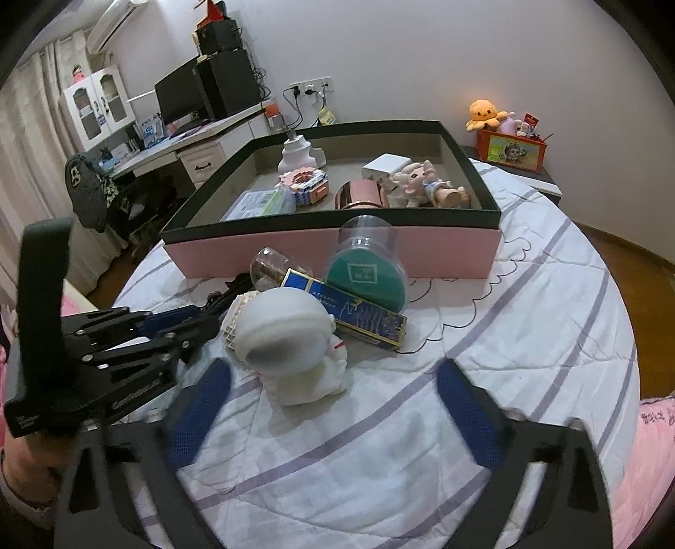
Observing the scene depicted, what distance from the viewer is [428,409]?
12.5cm

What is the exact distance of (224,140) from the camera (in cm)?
96.9

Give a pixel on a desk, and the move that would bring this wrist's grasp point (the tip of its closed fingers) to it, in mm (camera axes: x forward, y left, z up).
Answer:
[169,148], offset (879, 848, 769)

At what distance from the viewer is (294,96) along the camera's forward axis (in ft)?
3.736

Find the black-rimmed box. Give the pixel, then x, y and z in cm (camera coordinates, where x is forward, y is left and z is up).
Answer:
[443,254], at (16.6, -7.6, 2.4)

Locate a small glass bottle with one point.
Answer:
(270, 266)

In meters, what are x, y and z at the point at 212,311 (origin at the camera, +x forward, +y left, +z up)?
(0.190, 0.095, -0.017)

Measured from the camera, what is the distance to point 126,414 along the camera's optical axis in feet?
0.293

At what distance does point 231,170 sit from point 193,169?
105.8 centimetres

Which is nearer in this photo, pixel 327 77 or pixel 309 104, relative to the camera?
pixel 327 77

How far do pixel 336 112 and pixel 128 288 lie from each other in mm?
1353

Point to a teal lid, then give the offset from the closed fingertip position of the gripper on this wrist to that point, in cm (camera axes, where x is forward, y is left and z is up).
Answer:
(365, 262), offset (0.2, -1.6, 5.0)

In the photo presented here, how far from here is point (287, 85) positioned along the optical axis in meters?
1.104

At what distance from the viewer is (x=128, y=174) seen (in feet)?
4.234

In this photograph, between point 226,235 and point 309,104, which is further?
point 309,104

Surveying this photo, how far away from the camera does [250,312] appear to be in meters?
0.110

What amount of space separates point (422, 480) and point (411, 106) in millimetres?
1414

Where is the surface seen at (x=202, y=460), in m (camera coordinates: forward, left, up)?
(0.120, 0.080, -0.105)

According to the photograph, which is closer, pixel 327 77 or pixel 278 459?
pixel 278 459

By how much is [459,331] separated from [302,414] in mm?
109

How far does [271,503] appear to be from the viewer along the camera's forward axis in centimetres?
10.2
